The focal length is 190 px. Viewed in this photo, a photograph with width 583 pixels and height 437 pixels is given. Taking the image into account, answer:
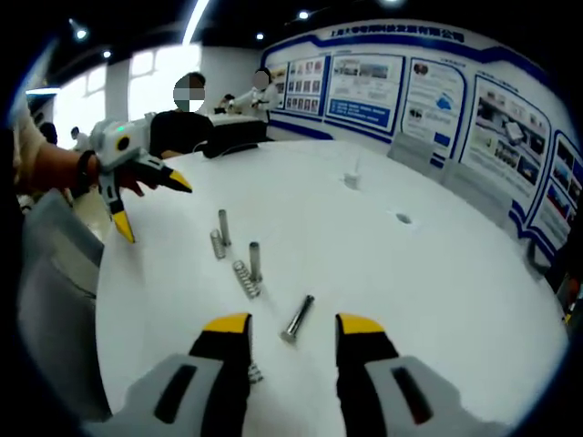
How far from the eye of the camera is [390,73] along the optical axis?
148.1 centimetres

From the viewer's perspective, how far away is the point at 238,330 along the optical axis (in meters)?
0.085

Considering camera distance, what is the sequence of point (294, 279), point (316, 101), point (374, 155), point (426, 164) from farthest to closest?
point (316, 101) > point (426, 164) > point (374, 155) > point (294, 279)

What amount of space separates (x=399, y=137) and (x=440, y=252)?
177.0 cm

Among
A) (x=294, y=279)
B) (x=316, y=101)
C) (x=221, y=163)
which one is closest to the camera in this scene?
(x=294, y=279)

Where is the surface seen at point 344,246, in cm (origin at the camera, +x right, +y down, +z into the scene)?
(8.0, 3.4, 29.8)

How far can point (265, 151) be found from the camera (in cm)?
69.6

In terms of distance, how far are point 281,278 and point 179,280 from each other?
13.4cm

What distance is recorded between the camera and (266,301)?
0.672ft

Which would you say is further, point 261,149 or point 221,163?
point 261,149

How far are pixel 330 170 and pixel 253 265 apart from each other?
0.461m

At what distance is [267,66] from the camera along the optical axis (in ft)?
10.770

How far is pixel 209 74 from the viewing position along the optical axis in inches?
115.90

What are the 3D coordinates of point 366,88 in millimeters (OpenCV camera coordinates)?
(906, -1715, 1838)

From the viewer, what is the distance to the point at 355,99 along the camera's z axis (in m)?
2.041

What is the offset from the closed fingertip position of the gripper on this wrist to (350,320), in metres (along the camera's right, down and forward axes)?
(0.027, -0.009, -0.031)

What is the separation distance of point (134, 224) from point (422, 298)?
514mm

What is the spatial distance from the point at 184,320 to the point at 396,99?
2.444m

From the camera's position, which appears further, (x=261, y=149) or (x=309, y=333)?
(x=261, y=149)

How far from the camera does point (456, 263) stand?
28.1cm

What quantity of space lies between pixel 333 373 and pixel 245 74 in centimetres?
509.3

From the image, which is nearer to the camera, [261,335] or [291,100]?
[261,335]

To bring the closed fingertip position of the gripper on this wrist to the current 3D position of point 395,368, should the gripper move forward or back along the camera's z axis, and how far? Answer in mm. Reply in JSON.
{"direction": "back", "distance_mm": 76}

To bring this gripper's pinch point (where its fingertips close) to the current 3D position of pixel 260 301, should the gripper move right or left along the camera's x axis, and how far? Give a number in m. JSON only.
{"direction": "left", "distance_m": 0.043}

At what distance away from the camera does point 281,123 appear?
3575 millimetres

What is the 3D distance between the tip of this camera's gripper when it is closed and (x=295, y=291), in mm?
97

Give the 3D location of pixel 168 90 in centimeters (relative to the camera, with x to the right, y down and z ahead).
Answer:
(-267.4, -286.9, 265.5)
